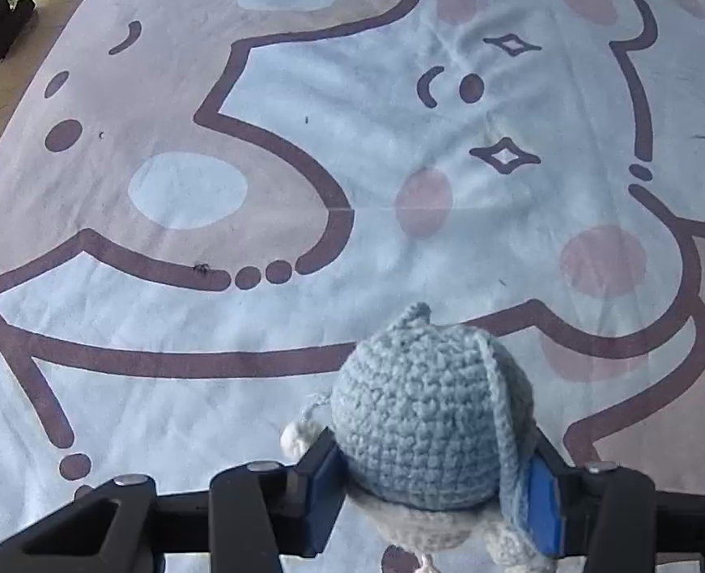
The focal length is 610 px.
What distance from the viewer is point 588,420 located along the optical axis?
0.801ft

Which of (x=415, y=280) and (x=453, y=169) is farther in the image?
(x=453, y=169)

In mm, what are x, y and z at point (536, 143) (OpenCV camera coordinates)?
(100, -80, 317)

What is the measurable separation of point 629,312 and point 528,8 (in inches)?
9.36

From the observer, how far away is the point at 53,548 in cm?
7.8

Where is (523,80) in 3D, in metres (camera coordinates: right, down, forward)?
(0.101, -0.126, 0.341)

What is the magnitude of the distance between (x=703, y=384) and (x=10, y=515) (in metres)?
0.328

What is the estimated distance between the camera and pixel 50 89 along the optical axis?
34.1cm

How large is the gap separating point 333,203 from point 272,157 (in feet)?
0.144

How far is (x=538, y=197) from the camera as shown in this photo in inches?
11.77

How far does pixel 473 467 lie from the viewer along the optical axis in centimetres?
11.8

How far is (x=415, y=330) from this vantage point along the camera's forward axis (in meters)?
0.133

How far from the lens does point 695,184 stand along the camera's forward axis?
0.312 meters

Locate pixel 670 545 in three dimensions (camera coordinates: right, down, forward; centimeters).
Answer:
(5.1, 4.3, 8.2)

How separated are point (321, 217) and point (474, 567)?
173mm

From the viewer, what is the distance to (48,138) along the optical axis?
1.043ft

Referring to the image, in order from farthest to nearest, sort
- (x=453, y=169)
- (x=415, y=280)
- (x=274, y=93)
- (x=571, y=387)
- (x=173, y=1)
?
1. (x=173, y=1)
2. (x=274, y=93)
3. (x=453, y=169)
4. (x=415, y=280)
5. (x=571, y=387)

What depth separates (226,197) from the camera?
0.295 metres

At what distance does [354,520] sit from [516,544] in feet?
0.390

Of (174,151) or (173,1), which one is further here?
(173,1)

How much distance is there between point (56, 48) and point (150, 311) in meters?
0.239

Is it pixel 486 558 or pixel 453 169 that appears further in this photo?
pixel 453 169

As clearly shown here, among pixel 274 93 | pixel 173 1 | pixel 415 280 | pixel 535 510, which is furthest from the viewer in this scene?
pixel 173 1
